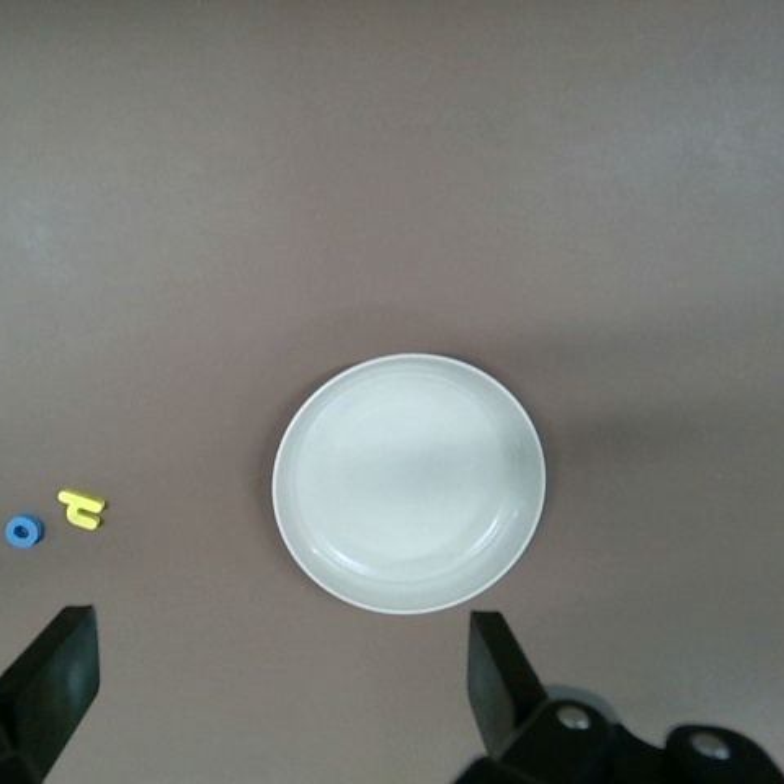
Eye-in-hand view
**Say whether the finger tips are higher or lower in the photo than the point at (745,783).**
The finger tips are higher in the photo.

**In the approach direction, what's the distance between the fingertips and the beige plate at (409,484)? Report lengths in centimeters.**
Roughly 30.9 cm ahead of the tips.

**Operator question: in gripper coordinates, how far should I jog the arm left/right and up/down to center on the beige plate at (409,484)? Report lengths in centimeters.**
Go 7.3 cm right and 4.4 cm down.

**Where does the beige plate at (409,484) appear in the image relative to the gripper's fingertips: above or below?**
In the image, the beige plate at (409,484) is above the gripper's fingertips.

